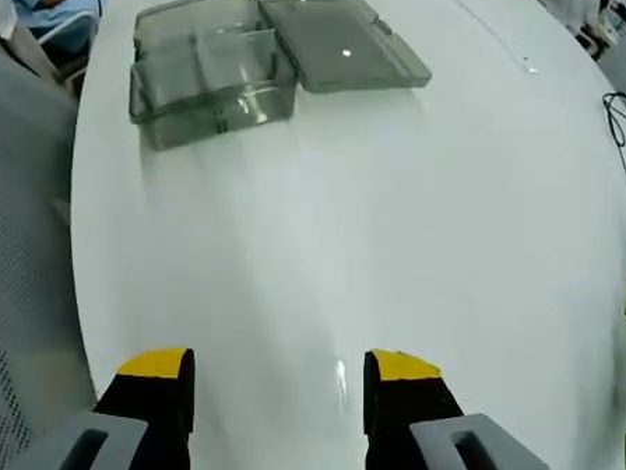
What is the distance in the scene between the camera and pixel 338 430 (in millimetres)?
153

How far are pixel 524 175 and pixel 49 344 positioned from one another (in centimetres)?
42.1

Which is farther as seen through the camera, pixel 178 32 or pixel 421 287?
pixel 178 32

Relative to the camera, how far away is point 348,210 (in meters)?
0.197

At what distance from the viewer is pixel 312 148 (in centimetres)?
21.0

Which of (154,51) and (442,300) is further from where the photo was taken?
(154,51)

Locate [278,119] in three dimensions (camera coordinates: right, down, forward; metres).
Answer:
(-0.025, -0.088, 0.213)

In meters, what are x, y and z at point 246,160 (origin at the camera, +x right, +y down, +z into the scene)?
(-0.046, -0.053, 0.201)

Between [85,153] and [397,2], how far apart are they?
425 mm

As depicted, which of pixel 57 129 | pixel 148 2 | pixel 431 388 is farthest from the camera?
pixel 148 2

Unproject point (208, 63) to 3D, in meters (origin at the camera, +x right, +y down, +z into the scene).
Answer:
(-0.093, -0.159, 0.228)

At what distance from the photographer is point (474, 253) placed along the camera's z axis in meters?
0.198

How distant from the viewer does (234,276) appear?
17.5 cm

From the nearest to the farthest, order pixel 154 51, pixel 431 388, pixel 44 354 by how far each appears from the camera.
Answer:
pixel 431 388 → pixel 44 354 → pixel 154 51

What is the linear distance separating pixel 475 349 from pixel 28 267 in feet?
1.072

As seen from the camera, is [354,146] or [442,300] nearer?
[442,300]

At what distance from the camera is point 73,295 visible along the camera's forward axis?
0.166 metres

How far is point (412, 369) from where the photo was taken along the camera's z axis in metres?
0.088

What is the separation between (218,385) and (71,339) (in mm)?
118

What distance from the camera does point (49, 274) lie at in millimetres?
154

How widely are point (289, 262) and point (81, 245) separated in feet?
0.500

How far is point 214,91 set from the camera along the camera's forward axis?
0.160m

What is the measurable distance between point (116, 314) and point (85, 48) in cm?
104.5
